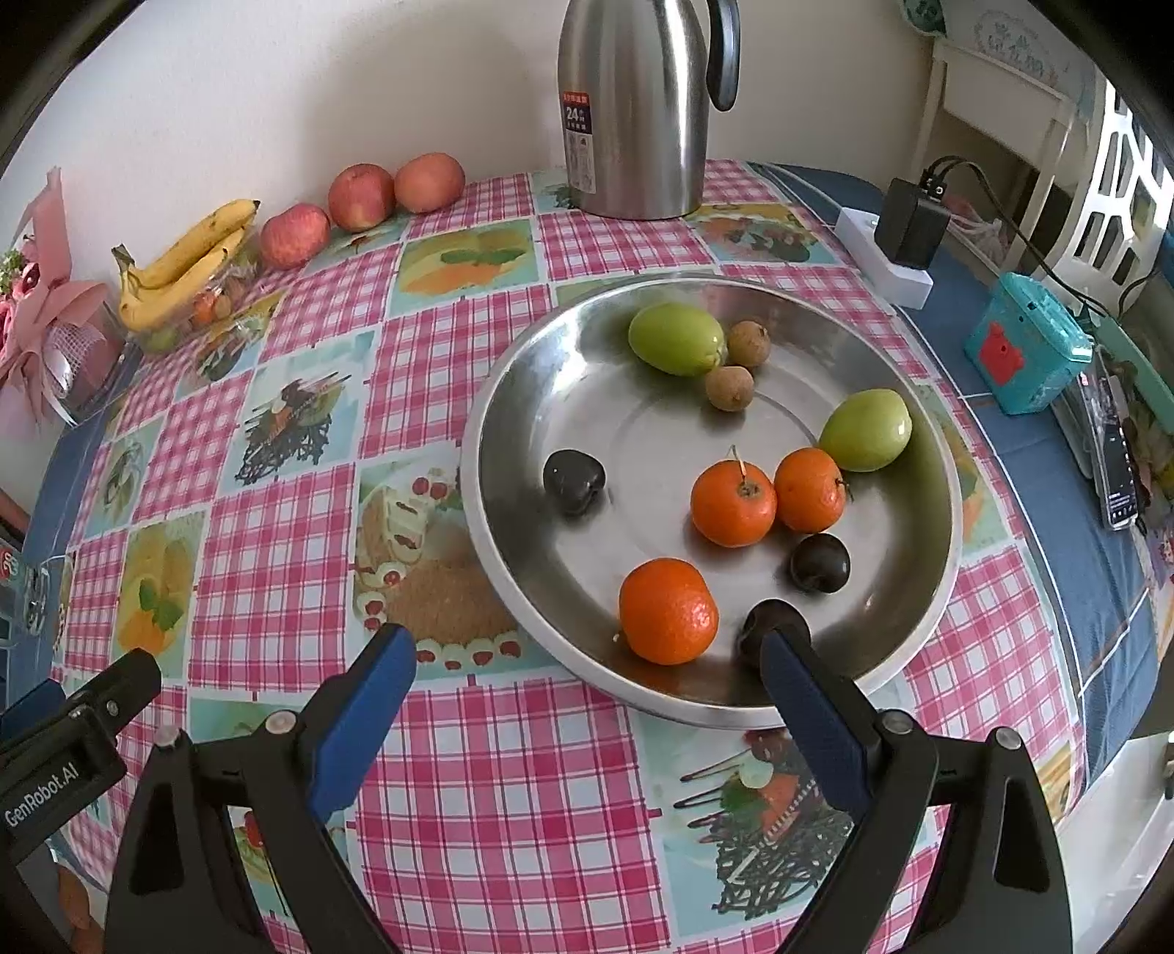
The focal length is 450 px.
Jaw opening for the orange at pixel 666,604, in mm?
Just about 32 mm.
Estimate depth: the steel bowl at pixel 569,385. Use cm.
Its depth is about 23 cm.
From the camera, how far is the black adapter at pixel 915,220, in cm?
The black adapter at pixel 915,220 sits about 21 cm away.
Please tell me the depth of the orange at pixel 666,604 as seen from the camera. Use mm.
Somewhere near 145 mm.
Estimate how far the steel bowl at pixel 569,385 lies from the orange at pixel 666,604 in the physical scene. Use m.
roughly 0.13 m
